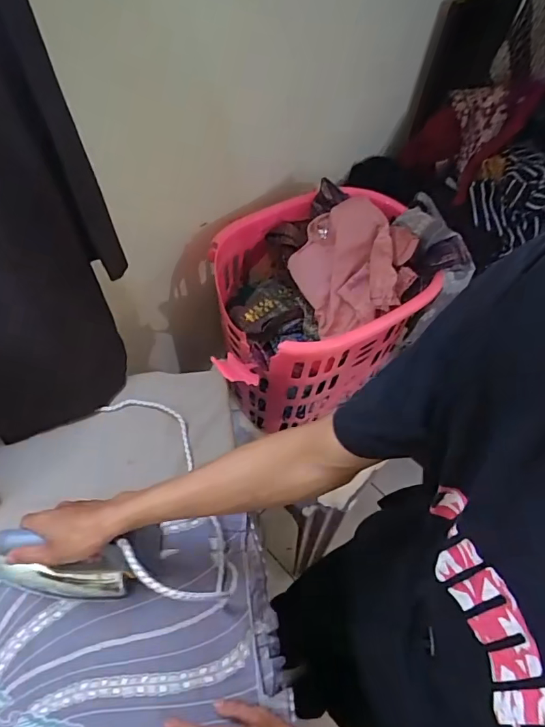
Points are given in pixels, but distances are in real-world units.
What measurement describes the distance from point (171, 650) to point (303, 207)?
32.06 inches

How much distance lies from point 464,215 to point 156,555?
3.031 ft

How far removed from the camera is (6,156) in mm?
486

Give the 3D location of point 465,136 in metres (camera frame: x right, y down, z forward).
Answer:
(0.441, -0.517, 1.059)

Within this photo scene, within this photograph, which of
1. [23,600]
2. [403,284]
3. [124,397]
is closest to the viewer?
[23,600]

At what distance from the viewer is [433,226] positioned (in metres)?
0.901

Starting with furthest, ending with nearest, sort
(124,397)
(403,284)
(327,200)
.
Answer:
(327,200) → (403,284) → (124,397)

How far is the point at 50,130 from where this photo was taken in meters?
0.498

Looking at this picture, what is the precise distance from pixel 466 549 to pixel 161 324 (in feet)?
2.751

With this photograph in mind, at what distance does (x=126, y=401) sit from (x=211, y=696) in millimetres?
410

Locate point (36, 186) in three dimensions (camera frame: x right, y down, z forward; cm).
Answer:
(-26.6, -19.9, 52.3)

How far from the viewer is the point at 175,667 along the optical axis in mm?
546

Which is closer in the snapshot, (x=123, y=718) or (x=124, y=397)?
(x=123, y=718)

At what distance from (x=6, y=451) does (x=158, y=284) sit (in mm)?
443

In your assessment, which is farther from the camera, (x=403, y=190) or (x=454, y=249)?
(x=403, y=190)

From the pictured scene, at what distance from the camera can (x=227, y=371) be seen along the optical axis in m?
0.789

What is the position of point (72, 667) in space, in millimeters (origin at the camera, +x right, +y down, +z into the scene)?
(-233, 354, 542)

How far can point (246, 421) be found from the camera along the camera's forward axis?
115.2 cm

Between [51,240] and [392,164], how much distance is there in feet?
2.930

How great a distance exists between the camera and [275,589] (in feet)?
5.442

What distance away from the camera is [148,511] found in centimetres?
48.3

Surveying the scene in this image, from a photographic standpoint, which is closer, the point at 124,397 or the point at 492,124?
the point at 124,397

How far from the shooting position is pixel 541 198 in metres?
0.975
